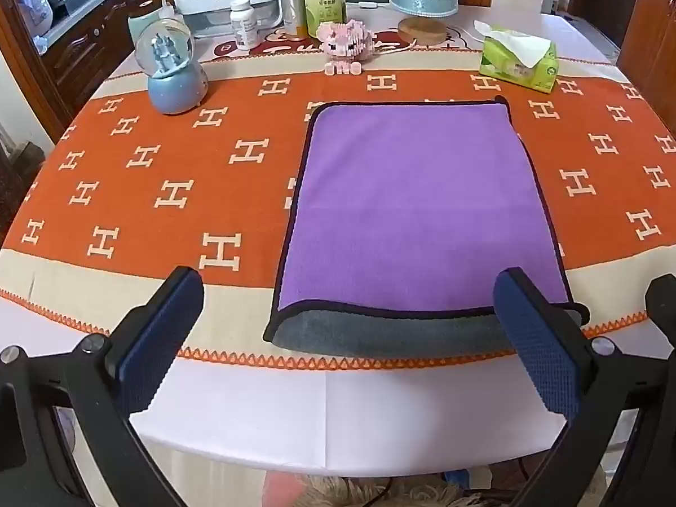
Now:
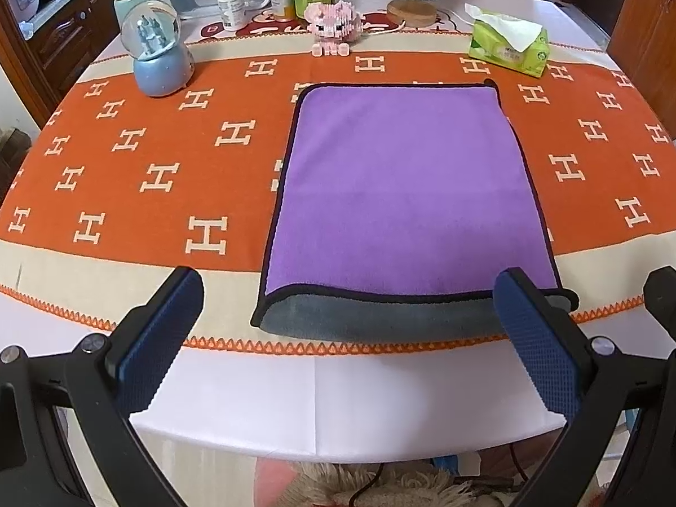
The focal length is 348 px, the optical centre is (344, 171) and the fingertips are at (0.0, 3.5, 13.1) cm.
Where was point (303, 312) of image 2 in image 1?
[316, 327]
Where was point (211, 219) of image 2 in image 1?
[225, 236]
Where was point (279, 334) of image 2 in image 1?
[292, 349]
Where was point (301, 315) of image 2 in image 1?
[313, 330]
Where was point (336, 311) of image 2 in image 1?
[348, 327]
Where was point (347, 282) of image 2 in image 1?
[359, 298]
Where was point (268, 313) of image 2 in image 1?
[280, 328]
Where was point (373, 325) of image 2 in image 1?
[384, 340]
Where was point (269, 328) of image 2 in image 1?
[281, 343]
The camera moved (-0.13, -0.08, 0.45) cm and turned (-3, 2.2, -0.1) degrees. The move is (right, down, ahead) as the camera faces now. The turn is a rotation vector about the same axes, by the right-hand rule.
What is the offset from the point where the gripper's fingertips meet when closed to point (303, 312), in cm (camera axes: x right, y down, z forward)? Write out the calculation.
Match in image 1: (316, 327)
Lens distortion: small
With the camera's turn undone = (316, 327) rotated by (3, -2.2, 0.1) degrees = (303, 306)
Parallax in y = 306 − 312 = -6 px, too small to triangulate
Estimated depth ≈ 26.8 cm
Right of the camera ≈ -3.3 cm
Down from the camera ≈ 11.5 cm
Offset = (right, down, depth) − fingertips = (-3.3, 11.5, 26.8) − (0.0, 3.5, 13.1) = (-3.3, 8.0, 13.7) cm
Would the fingertips close on that exact spot? no
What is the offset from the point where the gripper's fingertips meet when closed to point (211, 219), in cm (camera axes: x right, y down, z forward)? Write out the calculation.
Match in image 1: (225, 236)
Lens distortion: small
With the camera's turn undone = (225, 236) rotated by (3, -2.2, 0.1) degrees = (211, 218)
Parallax in y = 218 − 219 = -1 px, too small to triangulate
Estimated depth ≈ 35.2 cm
Right of the camera ≈ -14.3 cm
Down from the camera ≈ 5.1 cm
Offset = (right, down, depth) − fingertips = (-14.3, 5.1, 35.2) − (0.0, 3.5, 13.1) = (-14.3, 1.6, 22.1) cm
Would the fingertips close on that exact spot? no
